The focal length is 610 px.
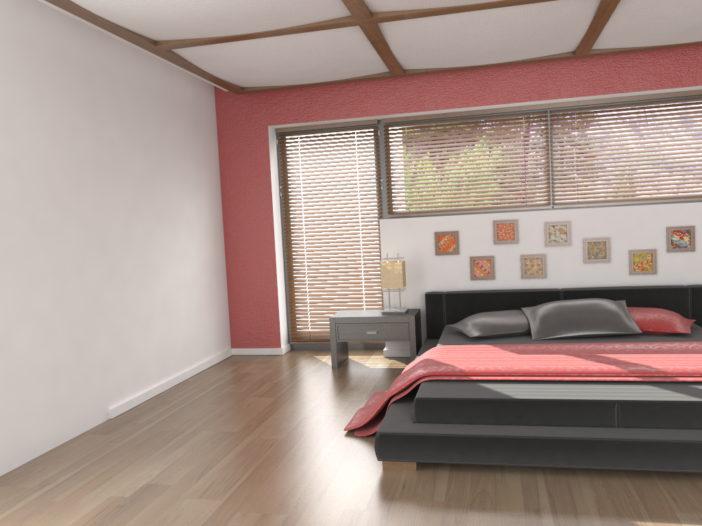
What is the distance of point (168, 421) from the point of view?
3786mm

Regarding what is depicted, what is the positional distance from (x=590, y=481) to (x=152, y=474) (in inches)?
80.0

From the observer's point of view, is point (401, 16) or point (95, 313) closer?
point (401, 16)

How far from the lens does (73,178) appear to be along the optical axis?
3.65 metres

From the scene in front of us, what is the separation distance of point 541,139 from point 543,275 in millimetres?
1199

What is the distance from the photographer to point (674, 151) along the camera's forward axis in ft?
16.4

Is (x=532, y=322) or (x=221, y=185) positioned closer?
(x=532, y=322)

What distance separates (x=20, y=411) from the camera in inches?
125

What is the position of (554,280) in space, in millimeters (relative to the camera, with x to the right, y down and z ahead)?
(1659, 143, 4962)

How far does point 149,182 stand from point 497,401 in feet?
9.76

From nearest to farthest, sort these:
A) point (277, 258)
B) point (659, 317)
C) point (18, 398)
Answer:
1. point (18, 398)
2. point (659, 317)
3. point (277, 258)

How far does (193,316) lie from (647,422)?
3.53 metres

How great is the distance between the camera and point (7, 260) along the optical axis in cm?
313

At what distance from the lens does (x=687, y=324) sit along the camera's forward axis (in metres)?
4.17

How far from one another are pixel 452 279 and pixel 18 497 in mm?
3485

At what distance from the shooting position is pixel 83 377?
12.1ft

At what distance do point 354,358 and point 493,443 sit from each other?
2661 mm

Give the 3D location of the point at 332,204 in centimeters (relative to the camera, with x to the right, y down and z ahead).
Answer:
(-17, -54, 562)

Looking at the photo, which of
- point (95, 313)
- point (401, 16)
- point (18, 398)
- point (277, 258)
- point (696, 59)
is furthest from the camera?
point (277, 258)

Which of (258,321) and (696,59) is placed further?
(258,321)

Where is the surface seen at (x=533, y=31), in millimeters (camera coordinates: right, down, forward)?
(1168, -1479, 3887)

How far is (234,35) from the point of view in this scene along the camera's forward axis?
3747 millimetres

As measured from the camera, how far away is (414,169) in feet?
18.0
